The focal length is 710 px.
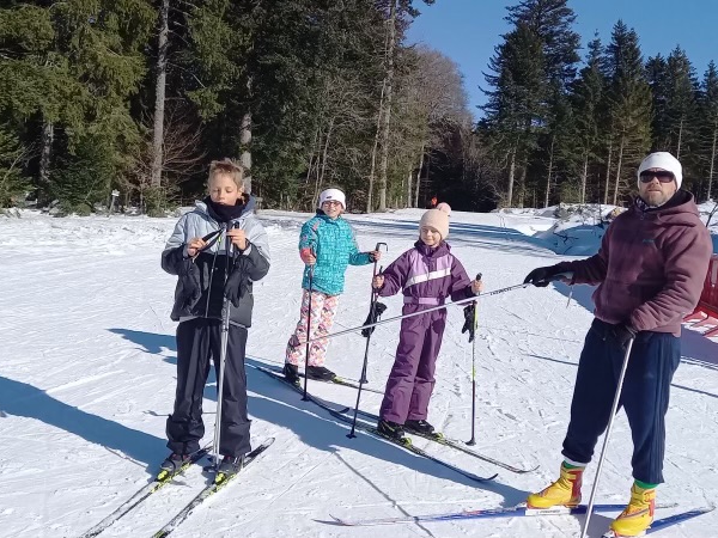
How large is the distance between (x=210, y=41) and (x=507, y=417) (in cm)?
2378

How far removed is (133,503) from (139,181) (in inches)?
983

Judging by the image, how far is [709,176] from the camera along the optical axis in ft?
193

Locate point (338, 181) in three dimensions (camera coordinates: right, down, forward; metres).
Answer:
(-1.10, -4.54, 36.58)

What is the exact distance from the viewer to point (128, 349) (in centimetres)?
732

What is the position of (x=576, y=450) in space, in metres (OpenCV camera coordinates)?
(1.20, 1.01, 3.97)

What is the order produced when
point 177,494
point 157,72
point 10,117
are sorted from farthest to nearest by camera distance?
point 157,72 > point 10,117 > point 177,494

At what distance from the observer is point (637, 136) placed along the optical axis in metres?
51.5

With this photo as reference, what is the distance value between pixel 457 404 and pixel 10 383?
379 centimetres

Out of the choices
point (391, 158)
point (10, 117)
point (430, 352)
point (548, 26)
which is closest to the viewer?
point (430, 352)

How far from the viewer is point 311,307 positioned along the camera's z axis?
21.9 feet

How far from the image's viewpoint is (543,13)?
5633cm

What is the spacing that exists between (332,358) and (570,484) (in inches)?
153

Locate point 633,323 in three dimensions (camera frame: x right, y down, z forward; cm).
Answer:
(133, 26, 347)

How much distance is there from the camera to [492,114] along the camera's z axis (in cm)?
5284

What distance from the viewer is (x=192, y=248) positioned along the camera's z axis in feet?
12.8

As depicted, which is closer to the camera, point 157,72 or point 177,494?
point 177,494

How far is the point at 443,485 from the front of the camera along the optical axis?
4.28 metres

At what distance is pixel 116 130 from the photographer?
24.1 meters

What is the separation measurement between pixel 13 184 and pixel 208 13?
388 inches

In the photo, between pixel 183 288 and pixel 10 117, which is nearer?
pixel 183 288

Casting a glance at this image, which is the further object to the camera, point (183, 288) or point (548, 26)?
point (548, 26)

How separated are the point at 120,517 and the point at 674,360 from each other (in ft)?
9.66
